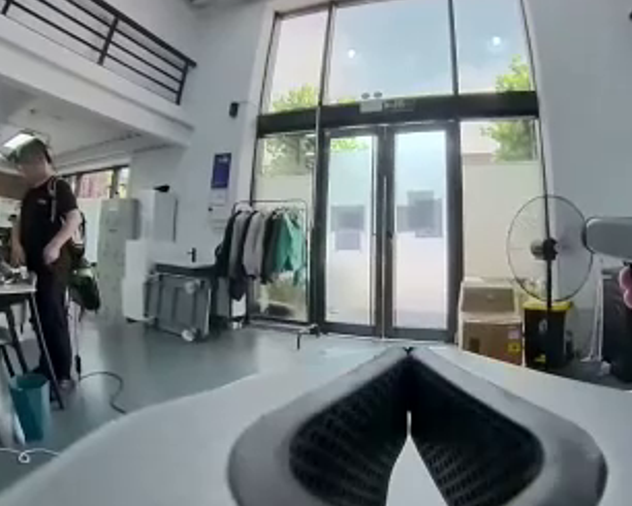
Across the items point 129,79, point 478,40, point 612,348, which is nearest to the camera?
point 612,348

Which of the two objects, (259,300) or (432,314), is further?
(259,300)

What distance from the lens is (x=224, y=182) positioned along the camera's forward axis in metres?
4.236

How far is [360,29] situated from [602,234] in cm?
480.7

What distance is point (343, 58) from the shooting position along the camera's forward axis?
385.5 centimetres

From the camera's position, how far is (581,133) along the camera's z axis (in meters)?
2.333

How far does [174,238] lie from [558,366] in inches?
198.20

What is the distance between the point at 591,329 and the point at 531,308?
2.235ft

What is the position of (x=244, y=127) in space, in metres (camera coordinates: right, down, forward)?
(-1.030, -1.674, 4.132)

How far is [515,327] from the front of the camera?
2.216 metres

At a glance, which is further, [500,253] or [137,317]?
[137,317]

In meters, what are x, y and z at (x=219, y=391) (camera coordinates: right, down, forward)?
(-0.246, 0.343, 0.788)

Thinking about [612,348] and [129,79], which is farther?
[129,79]

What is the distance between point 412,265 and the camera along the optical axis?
3569mm

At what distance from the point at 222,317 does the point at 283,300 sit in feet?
2.711

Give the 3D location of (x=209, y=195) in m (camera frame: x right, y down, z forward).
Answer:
(-1.486, -0.761, 4.357)

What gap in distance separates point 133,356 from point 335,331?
223.8 cm

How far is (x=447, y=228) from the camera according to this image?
3.367 m

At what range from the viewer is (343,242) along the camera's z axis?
12.732 ft

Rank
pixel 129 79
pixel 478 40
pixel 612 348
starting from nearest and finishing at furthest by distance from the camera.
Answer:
pixel 612 348 < pixel 478 40 < pixel 129 79

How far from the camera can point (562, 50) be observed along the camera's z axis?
91.79 inches

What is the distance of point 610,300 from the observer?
1878 mm

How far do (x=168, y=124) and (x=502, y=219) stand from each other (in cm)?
465.4
